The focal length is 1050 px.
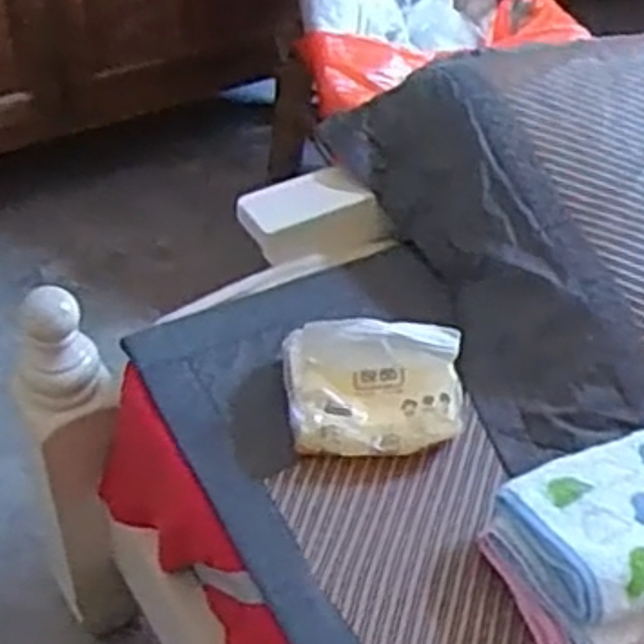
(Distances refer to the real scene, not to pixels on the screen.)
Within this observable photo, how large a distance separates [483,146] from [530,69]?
0.106 metres

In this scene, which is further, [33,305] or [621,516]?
[33,305]

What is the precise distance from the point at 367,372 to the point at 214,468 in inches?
5.20

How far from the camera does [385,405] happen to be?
772 mm

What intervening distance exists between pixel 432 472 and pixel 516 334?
0.423 ft

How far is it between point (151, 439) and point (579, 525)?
0.329m

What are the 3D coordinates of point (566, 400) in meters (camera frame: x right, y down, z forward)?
(0.188, 0.060, 0.794)

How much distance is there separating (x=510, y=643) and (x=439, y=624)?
1.88 inches

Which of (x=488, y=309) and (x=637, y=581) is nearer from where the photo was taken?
(x=637, y=581)

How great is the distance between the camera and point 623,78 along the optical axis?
919 mm

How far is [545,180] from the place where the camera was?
851 mm

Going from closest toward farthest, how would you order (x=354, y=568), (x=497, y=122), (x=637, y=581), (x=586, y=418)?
1. (x=637, y=581)
2. (x=354, y=568)
3. (x=586, y=418)
4. (x=497, y=122)

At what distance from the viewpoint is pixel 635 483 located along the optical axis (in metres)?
0.701

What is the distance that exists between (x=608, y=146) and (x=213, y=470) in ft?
1.369

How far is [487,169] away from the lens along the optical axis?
2.824ft

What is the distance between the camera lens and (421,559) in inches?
28.36

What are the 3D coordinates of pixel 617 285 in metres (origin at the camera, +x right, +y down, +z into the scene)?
(0.229, -0.028, 0.806)

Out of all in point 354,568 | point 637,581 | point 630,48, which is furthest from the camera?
point 630,48

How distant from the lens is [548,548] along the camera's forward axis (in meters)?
0.667

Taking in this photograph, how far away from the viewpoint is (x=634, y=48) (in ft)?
3.188

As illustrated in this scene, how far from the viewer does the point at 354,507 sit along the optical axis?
2.451ft

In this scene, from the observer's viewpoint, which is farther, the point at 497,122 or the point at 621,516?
the point at 497,122

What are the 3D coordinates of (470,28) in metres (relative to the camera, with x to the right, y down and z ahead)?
(0.217, -0.424, 1.542)
